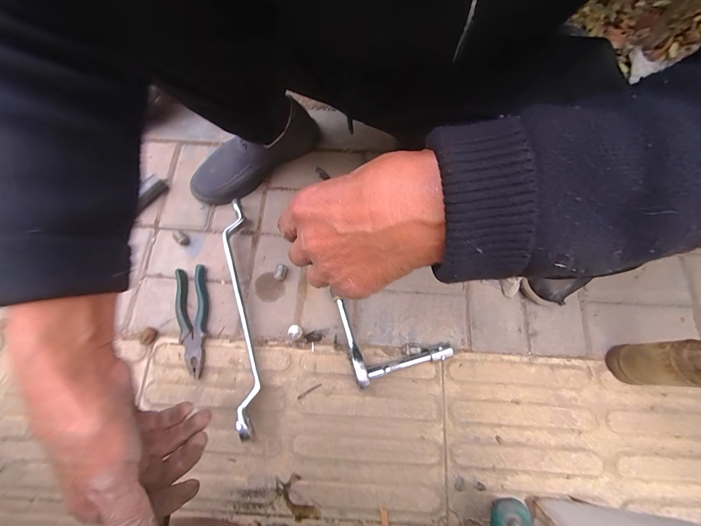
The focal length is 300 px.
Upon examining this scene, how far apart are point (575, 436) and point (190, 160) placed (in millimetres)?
869

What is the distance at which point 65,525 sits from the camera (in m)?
0.443

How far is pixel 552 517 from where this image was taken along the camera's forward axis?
143 millimetres

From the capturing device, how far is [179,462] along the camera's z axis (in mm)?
245

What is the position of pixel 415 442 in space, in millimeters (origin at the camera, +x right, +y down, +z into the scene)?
(103, 287, 472)

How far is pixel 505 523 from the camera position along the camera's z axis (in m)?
0.381

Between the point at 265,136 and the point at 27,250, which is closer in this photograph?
the point at 27,250

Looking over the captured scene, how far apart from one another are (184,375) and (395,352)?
363 mm

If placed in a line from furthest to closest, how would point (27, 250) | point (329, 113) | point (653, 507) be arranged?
point (329, 113) > point (653, 507) > point (27, 250)

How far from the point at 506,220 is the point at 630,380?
0.542 meters

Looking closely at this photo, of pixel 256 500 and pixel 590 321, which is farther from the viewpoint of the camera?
pixel 590 321

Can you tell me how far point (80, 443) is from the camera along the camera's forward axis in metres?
0.173

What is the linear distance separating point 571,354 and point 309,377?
1.486 feet

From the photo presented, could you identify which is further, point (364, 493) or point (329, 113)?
point (329, 113)

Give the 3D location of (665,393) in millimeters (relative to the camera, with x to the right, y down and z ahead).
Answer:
(522, 217, 489)

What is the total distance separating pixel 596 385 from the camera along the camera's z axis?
1.625 feet

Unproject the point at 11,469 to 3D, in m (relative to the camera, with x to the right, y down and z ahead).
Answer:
(-0.528, 0.322, 0.459)

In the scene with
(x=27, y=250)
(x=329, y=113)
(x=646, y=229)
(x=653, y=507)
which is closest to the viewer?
(x=646, y=229)

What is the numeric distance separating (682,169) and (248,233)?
56.6cm

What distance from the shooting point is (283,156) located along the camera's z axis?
59.2cm

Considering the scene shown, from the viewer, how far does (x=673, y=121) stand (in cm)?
12.1

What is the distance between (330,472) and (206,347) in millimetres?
285

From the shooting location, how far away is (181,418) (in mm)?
262
